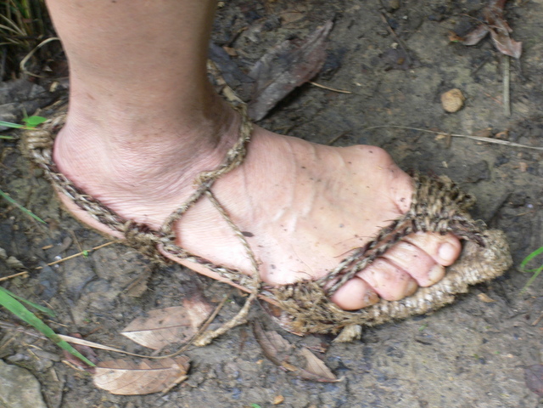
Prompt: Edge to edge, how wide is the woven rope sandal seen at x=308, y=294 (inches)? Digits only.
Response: 4.7

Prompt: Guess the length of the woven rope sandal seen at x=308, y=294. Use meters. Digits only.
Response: 0.255

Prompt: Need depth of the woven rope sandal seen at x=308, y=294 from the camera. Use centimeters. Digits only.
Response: 39.7

